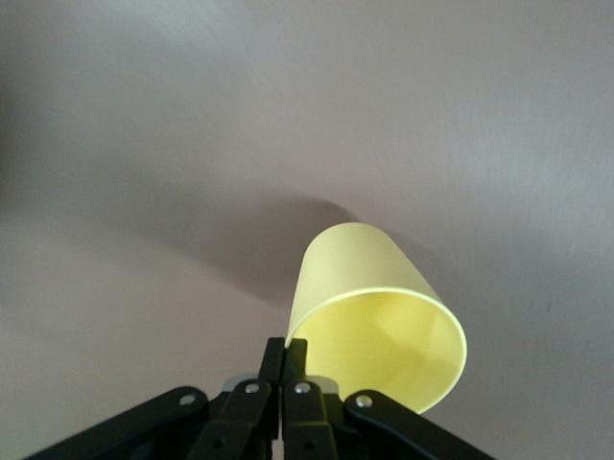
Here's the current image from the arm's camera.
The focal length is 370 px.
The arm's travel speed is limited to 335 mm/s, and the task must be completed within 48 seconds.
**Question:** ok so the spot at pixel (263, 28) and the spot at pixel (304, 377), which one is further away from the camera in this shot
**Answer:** spot at pixel (263, 28)

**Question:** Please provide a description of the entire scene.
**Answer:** A pale yellow cup lies on its side on a plain, greyish surface with a slight sheen, its open end facing the camera. The black fingers of a gripper extend into view from the bottom edge, close to the cup. Soft shadows fall across the surface, and no other objects are visible.

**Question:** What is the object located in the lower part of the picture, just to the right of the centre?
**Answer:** A pale yellow cup.

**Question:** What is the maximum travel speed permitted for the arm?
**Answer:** The maximum permitted travel speed is 335 mm/s.

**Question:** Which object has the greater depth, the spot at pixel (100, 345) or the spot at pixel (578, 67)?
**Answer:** spot at pixel (100, 345)

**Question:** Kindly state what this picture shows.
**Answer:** The picture shows a black gripper positioned at a pale yellow cup on a plain grey surface.

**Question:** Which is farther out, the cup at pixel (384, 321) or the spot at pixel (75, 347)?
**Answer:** spot at pixel (75, 347)

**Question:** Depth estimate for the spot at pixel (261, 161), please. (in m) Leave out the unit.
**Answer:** 0.237

